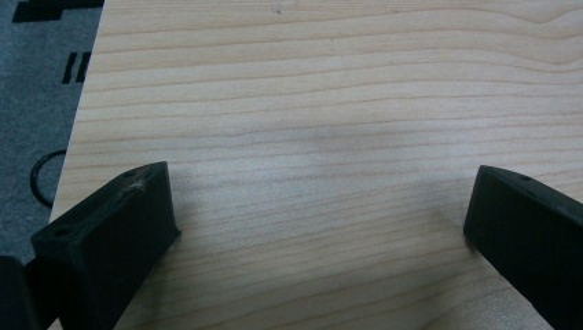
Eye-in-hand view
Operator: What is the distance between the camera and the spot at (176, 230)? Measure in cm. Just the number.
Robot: 9.6
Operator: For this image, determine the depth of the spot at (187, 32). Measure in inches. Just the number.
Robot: 5.4
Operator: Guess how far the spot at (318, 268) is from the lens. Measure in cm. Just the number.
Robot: 9.4
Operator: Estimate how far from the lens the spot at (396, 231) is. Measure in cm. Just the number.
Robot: 9.9
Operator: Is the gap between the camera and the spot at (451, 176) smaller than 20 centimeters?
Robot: yes
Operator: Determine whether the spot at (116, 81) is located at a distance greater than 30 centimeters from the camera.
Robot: no
